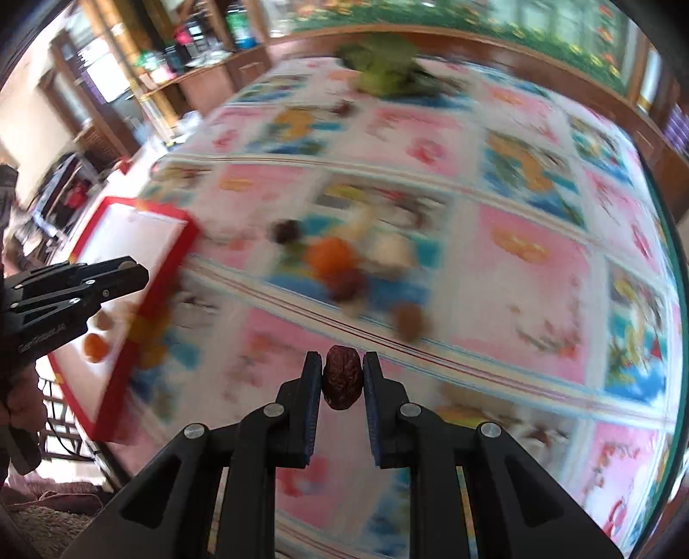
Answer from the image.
more remote of the surface at (483, 306) and the surface at (439, 158): the surface at (439, 158)
farther item, the surface at (559, 250) vs the surface at (430, 132): the surface at (430, 132)
distance between the surface at (483, 306) and the surface at (558, 206): 0.15 metres
measured depth of the surface at (558, 206): 0.19 metres
Distance (the surface at (430, 132), the surface at (556, 238)): 0.18 metres
the surface at (556, 238) distance to camera: 0.17 metres
